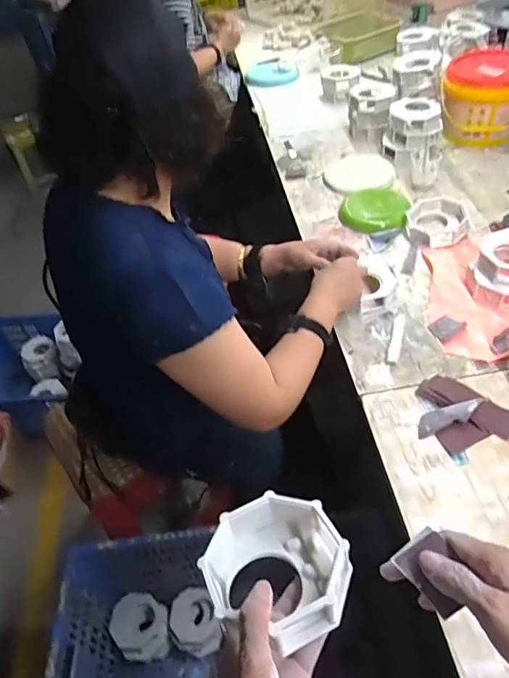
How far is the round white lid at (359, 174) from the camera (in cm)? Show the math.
Opposite edges: (322, 181), (393, 166)
Real span ≈ 17.7 cm
Span in the image = √((393 - 322)² + (181 - 166)²) = 73 px
Focal length ≈ 490 px
Depth = focal length × real span / span in the image = 490 × 17.7 / 73 = 118.8 cm
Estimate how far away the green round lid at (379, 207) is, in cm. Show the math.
Opposite edges: (338, 216), (411, 205)
Real span ≈ 15.9 cm
Span in the image = √((411 - 338)² + (216 - 205)²) = 74 px
Depth = focal length × real span / span in the image = 490 × 15.9 / 74 = 105.3 cm
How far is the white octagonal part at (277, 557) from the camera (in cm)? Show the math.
Opposite edges: (282, 495), (282, 658)
Real span ≈ 13.6 cm
Span in the image = 658 - 495 = 163 px
Depth = focal length × real span / span in the image = 490 × 13.6 / 163 = 40.9 cm
